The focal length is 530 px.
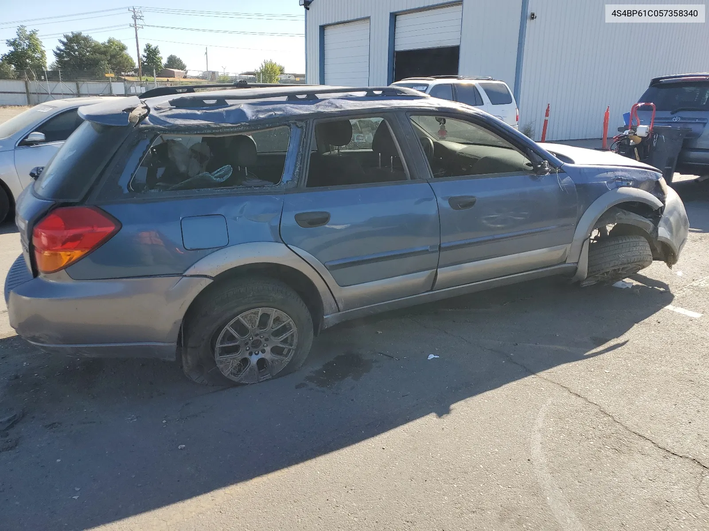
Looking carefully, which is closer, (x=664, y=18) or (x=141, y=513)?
(x=141, y=513)

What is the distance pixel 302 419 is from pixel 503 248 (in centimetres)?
191

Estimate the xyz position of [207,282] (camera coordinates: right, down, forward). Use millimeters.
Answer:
(-808, 96, 2926)

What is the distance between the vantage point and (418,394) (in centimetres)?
320

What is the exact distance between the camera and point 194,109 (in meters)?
3.10

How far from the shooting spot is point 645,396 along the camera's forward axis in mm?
3166

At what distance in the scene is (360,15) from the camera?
1964 centimetres

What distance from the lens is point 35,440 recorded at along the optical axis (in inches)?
109

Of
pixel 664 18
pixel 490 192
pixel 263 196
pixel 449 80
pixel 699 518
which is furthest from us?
pixel 664 18

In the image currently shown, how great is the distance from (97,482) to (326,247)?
168cm

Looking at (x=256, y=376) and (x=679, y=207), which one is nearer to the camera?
(x=256, y=376)

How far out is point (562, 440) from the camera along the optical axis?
2.78m

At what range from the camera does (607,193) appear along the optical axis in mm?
4176

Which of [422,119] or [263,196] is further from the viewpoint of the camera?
[422,119]

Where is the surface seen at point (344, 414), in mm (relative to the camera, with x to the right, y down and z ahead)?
(-59, 847, 3014)

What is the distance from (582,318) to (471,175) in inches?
60.4

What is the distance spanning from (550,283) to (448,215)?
6.30 ft

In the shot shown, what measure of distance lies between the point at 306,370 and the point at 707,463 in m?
2.24

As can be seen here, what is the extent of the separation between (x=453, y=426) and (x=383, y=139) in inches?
79.5

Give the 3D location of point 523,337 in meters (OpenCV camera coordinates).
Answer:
(1.25, 0.53, 3.92)

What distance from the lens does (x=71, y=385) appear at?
3.28m

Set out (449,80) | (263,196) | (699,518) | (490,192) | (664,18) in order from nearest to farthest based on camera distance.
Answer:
1. (699,518)
2. (263,196)
3. (490,192)
4. (449,80)
5. (664,18)

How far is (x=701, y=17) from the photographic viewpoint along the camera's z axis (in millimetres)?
18969
